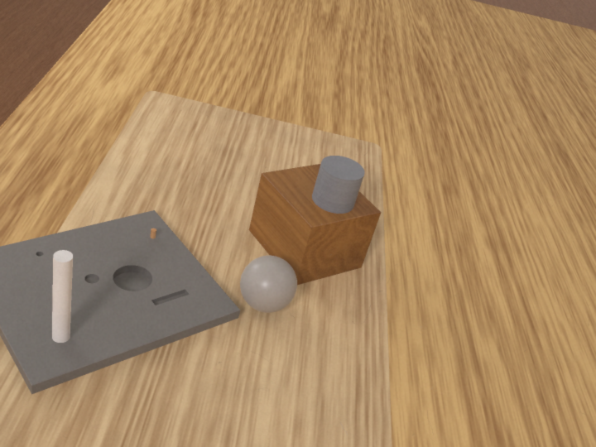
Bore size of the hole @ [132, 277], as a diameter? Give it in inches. 1.0 inches
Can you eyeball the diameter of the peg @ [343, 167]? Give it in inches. 1.3 inches
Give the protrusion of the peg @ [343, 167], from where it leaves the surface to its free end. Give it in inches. 1.2 inches
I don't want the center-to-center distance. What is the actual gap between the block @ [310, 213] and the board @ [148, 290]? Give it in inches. 2.3 inches
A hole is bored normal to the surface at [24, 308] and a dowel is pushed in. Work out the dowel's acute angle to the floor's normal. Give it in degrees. 0 deg
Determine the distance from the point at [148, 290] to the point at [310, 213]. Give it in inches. 5.0 inches
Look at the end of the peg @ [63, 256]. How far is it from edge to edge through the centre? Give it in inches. 0.4 inches
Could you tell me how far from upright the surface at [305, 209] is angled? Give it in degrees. 90 deg
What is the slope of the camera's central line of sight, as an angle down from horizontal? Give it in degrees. 35 deg
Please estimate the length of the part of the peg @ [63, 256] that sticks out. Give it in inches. 2.5 inches
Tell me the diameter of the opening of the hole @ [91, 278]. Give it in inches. 0.4 inches
